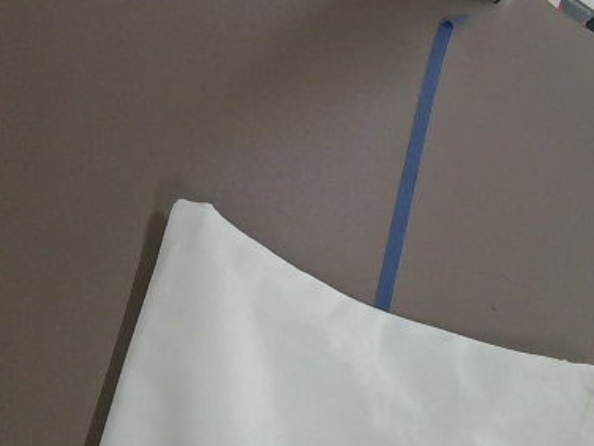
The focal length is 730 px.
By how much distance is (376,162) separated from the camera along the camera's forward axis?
405mm

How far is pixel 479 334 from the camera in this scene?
1.374 feet

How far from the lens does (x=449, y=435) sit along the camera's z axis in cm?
39.4

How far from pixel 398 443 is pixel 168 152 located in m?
0.19

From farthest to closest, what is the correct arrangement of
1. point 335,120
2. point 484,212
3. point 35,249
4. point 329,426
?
point 484,212 > point 335,120 > point 329,426 > point 35,249

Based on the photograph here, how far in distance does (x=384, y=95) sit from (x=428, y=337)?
136 mm

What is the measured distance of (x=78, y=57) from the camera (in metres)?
0.33

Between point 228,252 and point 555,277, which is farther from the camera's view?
point 555,277

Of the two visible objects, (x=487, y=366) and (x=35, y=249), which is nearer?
(x=35, y=249)

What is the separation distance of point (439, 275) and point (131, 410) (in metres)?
0.19

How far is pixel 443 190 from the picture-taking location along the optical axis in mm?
424

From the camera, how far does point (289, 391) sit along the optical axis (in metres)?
0.35

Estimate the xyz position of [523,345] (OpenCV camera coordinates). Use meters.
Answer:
(0.132, 0.072, 0.433)

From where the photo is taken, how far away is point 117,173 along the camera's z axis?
33.3 centimetres

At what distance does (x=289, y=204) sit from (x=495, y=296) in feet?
0.46

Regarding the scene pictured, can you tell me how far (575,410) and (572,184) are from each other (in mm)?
141

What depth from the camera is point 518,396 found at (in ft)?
1.39

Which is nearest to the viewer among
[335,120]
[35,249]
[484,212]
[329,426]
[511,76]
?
[35,249]

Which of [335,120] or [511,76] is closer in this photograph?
[335,120]

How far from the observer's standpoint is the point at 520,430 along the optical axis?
16.49 inches

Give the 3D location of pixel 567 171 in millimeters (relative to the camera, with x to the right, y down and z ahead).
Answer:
(173, -33, 476)

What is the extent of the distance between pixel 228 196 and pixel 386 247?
9.4 cm

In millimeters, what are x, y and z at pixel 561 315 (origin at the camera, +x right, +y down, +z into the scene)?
(161, 56, 451)
